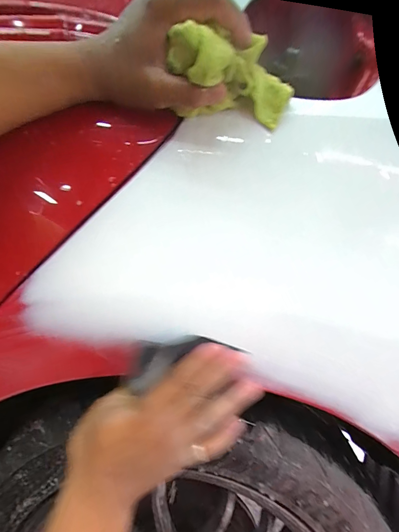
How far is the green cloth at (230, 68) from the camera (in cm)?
25.7
